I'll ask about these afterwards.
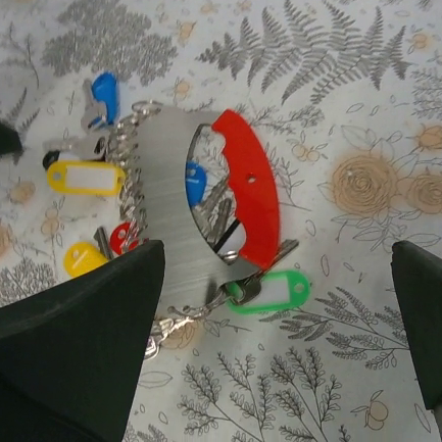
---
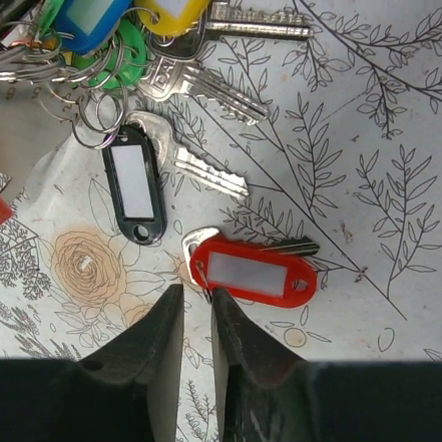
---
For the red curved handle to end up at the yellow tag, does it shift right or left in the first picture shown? left
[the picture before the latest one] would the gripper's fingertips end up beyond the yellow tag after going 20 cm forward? yep
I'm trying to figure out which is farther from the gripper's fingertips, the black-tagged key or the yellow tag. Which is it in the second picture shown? the yellow tag
